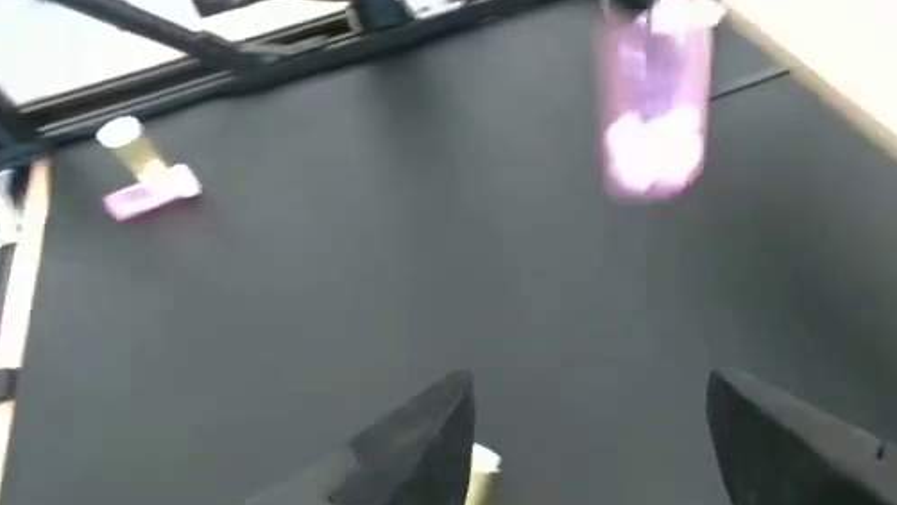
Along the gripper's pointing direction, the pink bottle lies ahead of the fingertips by 44 millimeters.
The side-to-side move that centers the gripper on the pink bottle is 17 millimeters right.
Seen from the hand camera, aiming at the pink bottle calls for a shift up.
